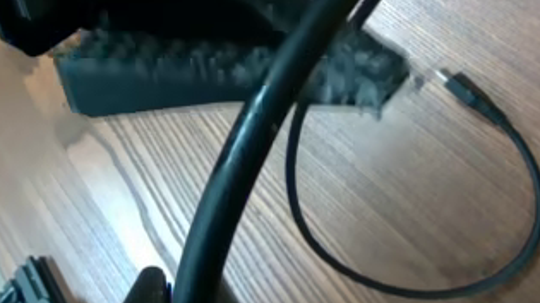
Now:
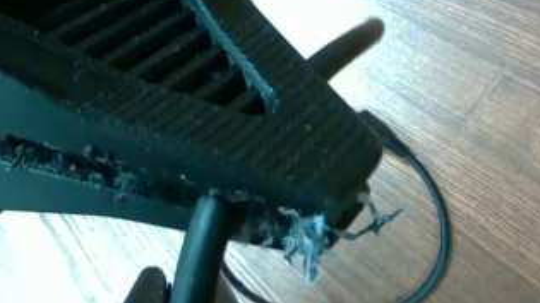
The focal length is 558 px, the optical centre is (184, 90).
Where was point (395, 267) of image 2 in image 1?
[482, 241]
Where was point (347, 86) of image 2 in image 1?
[443, 47]
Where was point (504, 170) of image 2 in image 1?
out of view
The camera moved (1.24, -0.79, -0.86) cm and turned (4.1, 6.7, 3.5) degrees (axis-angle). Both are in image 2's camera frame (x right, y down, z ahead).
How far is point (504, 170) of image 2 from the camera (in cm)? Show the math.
Same point in image 1: out of view, so can't triangulate
Depth ≈ 36.1 cm
